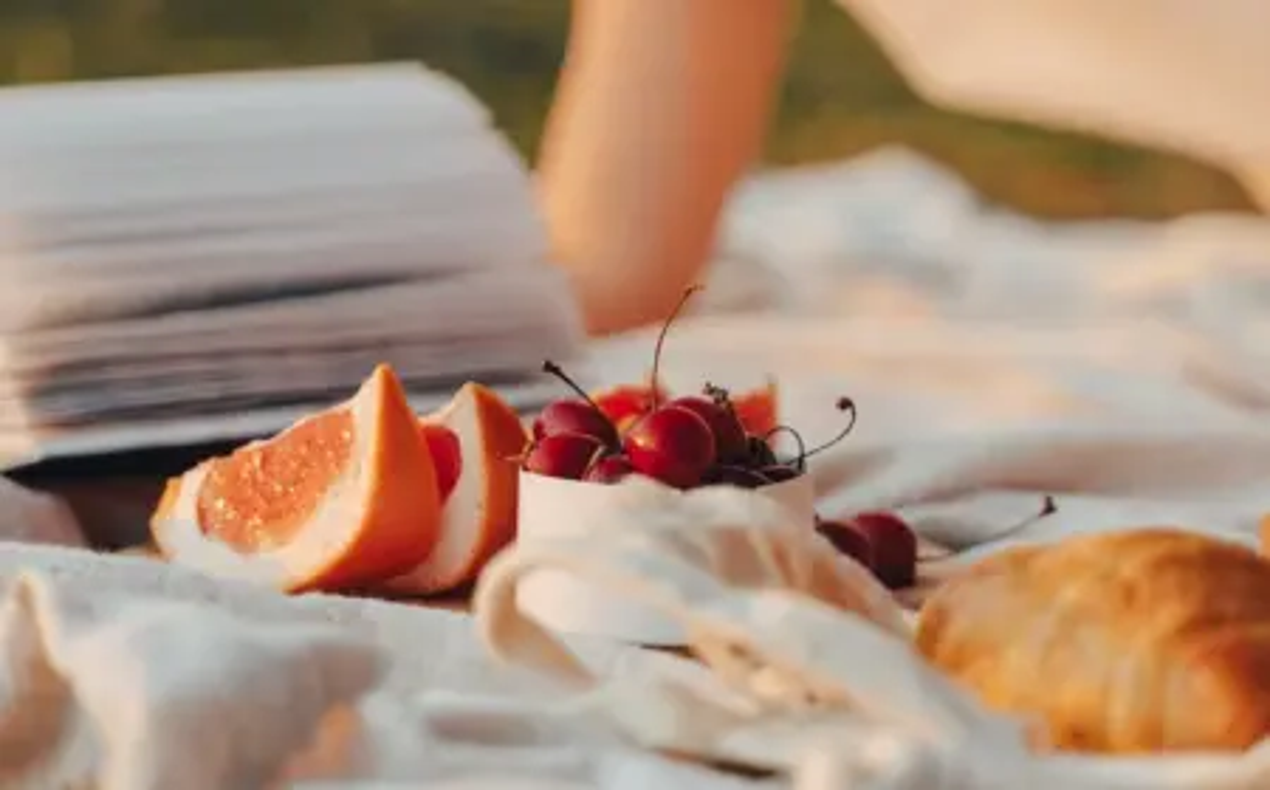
Prompt: How much does the white bowl measure along its longest side? Use millimeters. Use a full sentence.
Response: The true length of the white bowl, not its pixel size, is 77 mm.

Prompt: Give me the width of the red cherry near (670, 447), please. Use millimeters. Use a full sentence.
Response: The span of the red cherry near (670, 447) from edge to edge is 23 mm.

Prompt: Which is more close to camera, the white bowl or the grapefruit slice near (311, 500)? Use a full sentence.
Response: Between the white bowl and the grapefruit slice near (311, 500), the one closer to the camera is the white bowl.

Prompt: The red cherry near (670, 447) — depth? Use millimeters. Use a full sentence.
Response: From where the picture was taken, the red cherry near (670, 447) is about 1010 mm away.

Prompt: what is distance between the grapefruit slice near (311, 500) and the red cherry near (670, 447)
Use millimeters. Use a full sentence.
Response: The 3D distance between the grapefruit slice near (311, 500) and the red cherry near (670, 447) comes to 137 mm.

